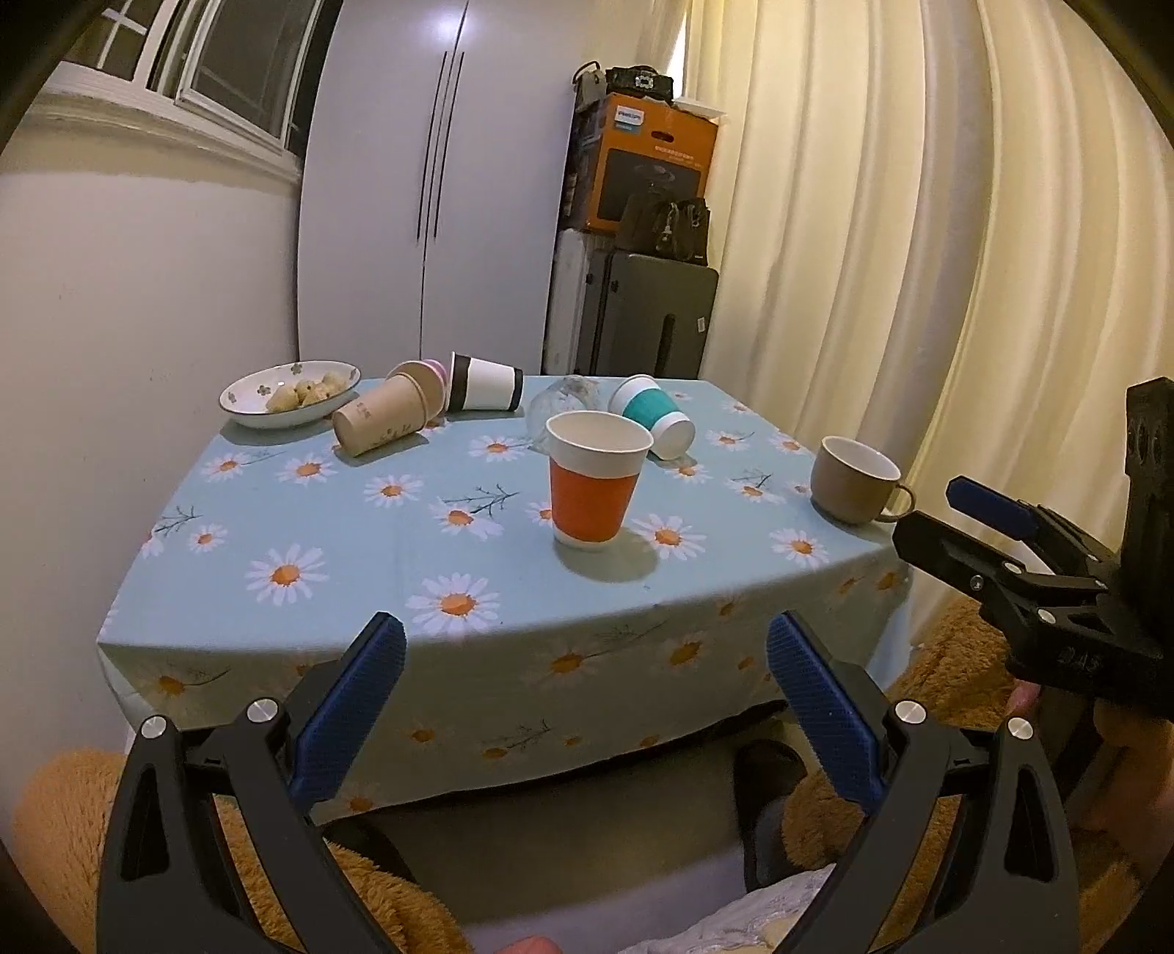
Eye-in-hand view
Pushing the orange cup at (593, 498) to the white bowl at (246, 395) moves it, in depth from the camera, farther
The tan mug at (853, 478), as compared with the brown paper cup at (389, 412), is found further to the right in the image.
Which way the white bowl at (246, 395) moves to reach the tan mug, left or right in the image: right.
